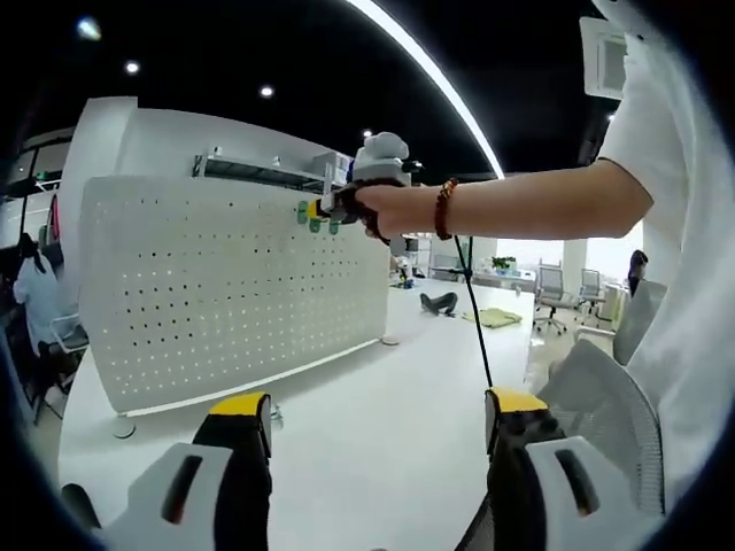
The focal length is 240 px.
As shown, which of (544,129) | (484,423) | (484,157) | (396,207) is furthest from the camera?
(484,157)

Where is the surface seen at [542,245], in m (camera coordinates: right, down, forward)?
(3.800, -0.809, 4.451)

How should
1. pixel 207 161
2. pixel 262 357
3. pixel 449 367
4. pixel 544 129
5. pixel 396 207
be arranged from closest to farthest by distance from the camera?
pixel 396 207 < pixel 262 357 < pixel 449 367 < pixel 207 161 < pixel 544 129

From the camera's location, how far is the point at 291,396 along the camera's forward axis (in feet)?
1.276

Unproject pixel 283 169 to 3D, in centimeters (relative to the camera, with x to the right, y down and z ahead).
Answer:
(-98.0, -121.2, 230.5)

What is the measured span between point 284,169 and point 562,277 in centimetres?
407.1

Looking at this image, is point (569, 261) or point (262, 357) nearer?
point (262, 357)

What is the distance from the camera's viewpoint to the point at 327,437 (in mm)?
296

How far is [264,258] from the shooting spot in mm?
397

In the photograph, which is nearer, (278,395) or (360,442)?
(360,442)

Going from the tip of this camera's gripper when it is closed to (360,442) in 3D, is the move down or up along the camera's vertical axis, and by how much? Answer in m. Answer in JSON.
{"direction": "down", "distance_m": 0.181}

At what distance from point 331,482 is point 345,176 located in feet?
10.973

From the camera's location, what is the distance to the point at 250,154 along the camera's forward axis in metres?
2.446

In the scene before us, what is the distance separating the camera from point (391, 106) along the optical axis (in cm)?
259.5

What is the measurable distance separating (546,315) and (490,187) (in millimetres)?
4632

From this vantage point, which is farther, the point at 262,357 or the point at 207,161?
the point at 207,161

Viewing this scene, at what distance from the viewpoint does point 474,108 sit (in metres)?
2.365

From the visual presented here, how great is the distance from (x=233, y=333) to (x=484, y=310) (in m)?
1.050

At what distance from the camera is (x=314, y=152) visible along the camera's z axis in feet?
10.508

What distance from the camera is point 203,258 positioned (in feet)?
1.012

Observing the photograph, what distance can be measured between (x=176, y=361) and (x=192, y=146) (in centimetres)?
280.7

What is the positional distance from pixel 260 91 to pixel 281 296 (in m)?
2.943

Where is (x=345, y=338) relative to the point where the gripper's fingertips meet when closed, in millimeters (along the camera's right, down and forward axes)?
(-68, 91, 464)

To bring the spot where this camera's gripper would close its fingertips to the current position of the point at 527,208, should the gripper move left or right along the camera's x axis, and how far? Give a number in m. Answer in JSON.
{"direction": "right", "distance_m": 0.148}

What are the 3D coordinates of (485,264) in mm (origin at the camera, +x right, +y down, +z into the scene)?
(1873, -276, 3764)

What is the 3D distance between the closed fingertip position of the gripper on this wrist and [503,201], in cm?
19.5

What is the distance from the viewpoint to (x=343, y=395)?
1.360 ft
